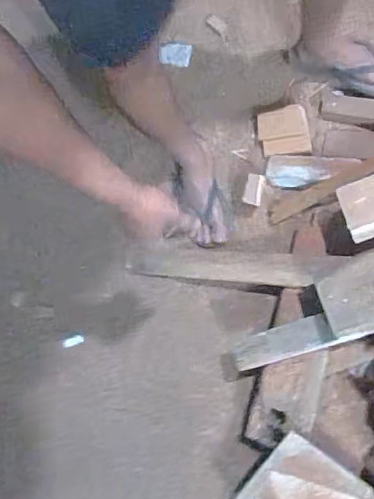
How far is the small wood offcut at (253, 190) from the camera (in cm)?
108.4
